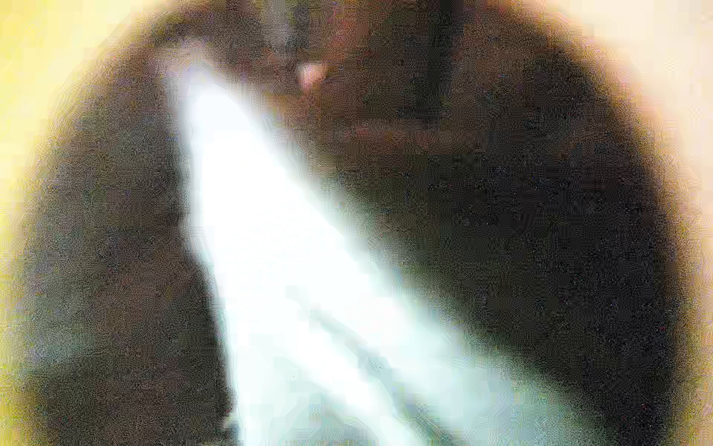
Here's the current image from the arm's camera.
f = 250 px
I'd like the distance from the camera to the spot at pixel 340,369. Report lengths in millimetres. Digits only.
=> 72
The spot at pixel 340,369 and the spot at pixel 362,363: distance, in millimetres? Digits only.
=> 7
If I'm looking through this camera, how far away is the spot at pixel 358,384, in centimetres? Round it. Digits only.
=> 7
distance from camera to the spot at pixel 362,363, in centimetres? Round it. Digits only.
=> 7
